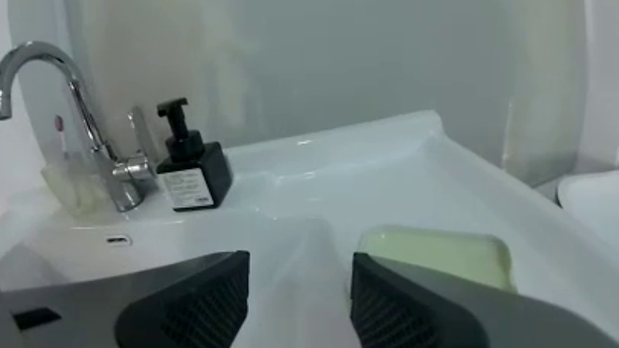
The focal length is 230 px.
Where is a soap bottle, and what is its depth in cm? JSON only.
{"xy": [194, 174], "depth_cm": 25.4}
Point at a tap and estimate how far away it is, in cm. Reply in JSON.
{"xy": [127, 177], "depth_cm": 28.1}
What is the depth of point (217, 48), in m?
0.42
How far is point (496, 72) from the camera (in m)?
0.45
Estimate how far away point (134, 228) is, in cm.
26.7
